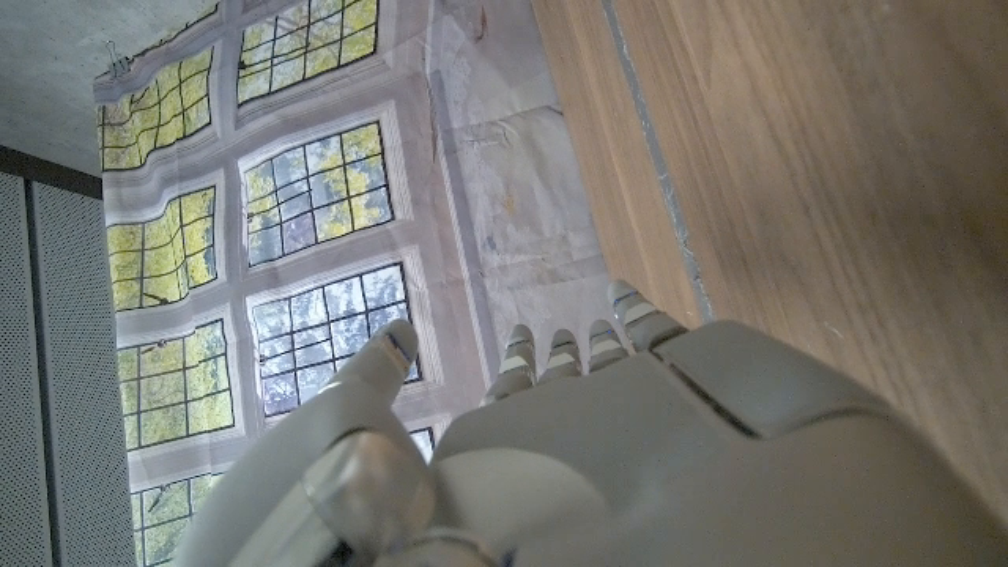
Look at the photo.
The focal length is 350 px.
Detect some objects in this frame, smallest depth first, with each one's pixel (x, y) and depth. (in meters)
1. window print fabric backdrop: [287, 183], 0.612 m
2. metal clip: [118, 66], 0.781 m

